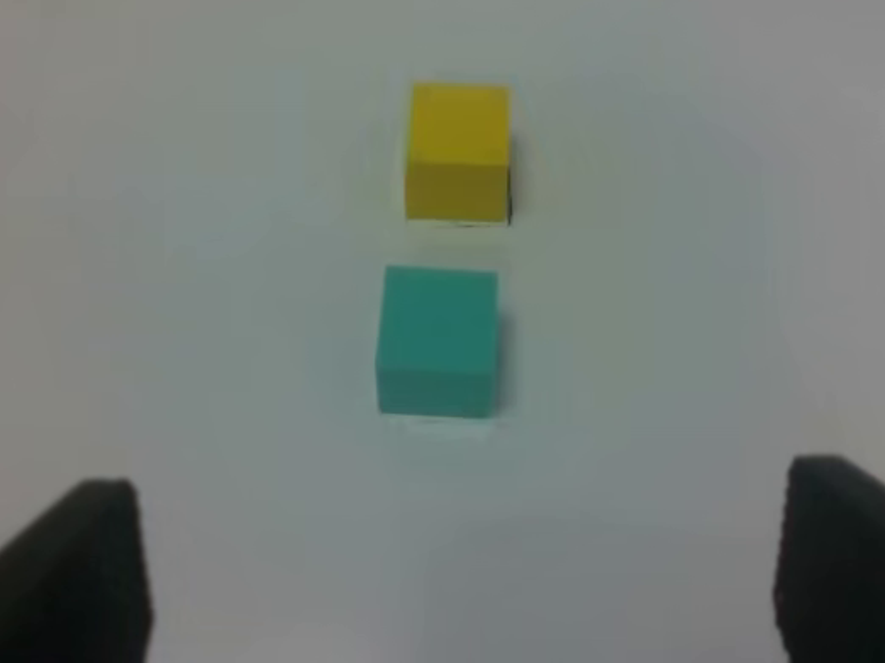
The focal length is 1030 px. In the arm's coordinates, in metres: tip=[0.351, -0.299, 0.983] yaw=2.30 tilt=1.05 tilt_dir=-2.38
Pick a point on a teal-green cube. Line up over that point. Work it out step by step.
Teal-green cube: pixel (438, 341)
Going straight down, the gripper lands: below the picture
Gap right in the picture ≈ 0.003 m
Gap up in the picture ≈ 0.142 m
Picture right, in the arm's axes = (cos(yaw), sin(yaw)) = (cos(2.30), sin(2.30)) = (-0.666, 0.746)
Picture up, in the arm's axes = (-sin(yaw), cos(yaw)) = (-0.746, -0.666)
Move = gap right × picture right + gap up × picture up = 0.003 × (-0.666, 0.746) + 0.142 × (-0.746, -0.666) = (-0.108, -0.092) m
Goal = tip + move = (0.351, -0.299) + (-0.108, -0.092) = (0.243, -0.391) m
Length of the move = √((-0.108)² + (-0.092)²) = 0.142 m
Lined up to begin with (within 0.02 m)? 0.142 ≥ 0.02, so no
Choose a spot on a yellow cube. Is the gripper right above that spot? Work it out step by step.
Yellow cube: pixel (456, 151)
Going straight down, the gripper lands: below the picture
Gap right in the picture ≈ 0.014 m
Gap up in the picture ≈ 0.225 m
Picture right, in the arm's axes = (cos(yaw), sin(yaw)) = (cos(2.30), sin(2.30)) = (-0.666, 0.746)
Picture up, in the arm's axes = (-sin(yaw), cos(yaw)) = (-0.746, -0.666)
Move = gap right × picture right + gap up × picture up = 0.014 × (-0.666, 0.746) + 0.225 × (-0.746, -0.666) = (-0.177, -0.139) m
Goal = tip + move = (0.351, -0.299) + (-0.177, -0.139) = (0.174, -0.438) m
Length of the move = √((-0.177)² + (-0.139)²) = 0.225 m
Lined up (within 0.02 m)? 0.225 ≥ 0.02, so no
